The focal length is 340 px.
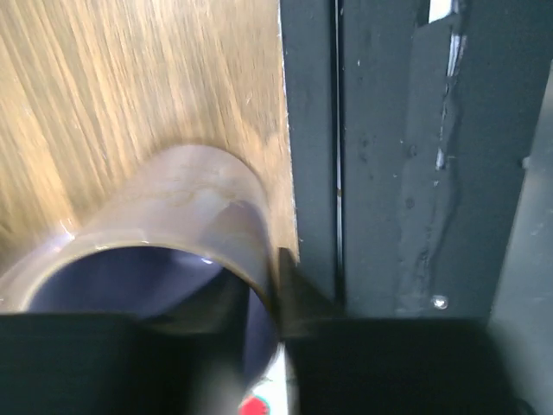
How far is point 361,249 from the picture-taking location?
0.801 ft

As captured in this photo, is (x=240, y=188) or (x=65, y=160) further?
(x=65, y=160)

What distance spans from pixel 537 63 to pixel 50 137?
0.287m

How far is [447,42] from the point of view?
18.8 centimetres

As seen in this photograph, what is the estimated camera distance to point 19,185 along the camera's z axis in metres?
0.204

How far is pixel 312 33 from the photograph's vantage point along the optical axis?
183 mm

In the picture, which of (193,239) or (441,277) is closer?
(193,239)

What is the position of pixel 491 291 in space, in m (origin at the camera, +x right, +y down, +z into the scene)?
(0.170, 0.064, 0.268)

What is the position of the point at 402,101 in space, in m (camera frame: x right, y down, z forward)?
(0.074, -0.066, 0.201)

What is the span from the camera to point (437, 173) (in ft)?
0.727

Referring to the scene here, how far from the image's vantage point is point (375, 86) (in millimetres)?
197

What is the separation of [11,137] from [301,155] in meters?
0.168

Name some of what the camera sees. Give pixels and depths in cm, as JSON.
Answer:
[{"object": "wooden tabletop", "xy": [130, 79], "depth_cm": 18.4}]

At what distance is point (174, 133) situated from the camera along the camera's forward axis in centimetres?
19.8

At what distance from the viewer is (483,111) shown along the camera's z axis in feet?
0.675

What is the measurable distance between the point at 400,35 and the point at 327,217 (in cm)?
11.7

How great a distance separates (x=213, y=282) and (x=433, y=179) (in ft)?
0.582

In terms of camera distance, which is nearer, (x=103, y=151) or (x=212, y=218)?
(x=212, y=218)
